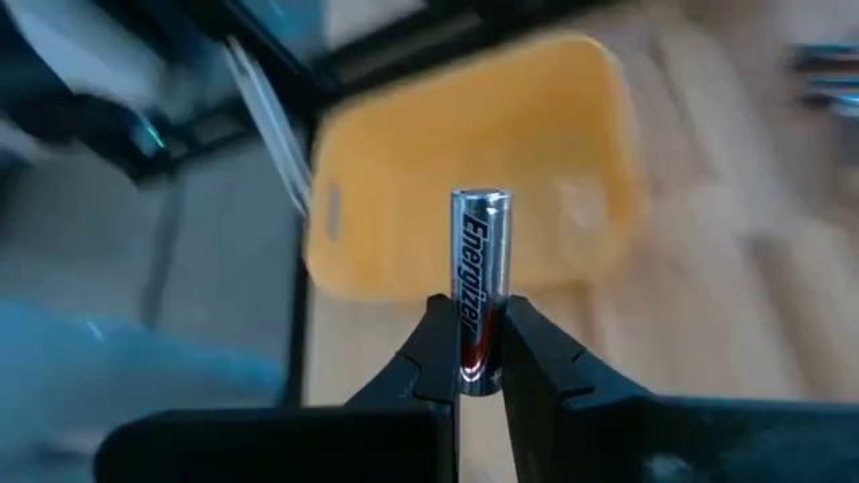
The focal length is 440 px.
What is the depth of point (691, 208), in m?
0.269
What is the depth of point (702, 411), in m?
0.035
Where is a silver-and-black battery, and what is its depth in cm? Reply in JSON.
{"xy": [478, 205], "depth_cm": 9.0}
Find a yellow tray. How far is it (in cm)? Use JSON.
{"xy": [512, 121], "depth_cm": 30.8}
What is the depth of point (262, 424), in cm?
3.5
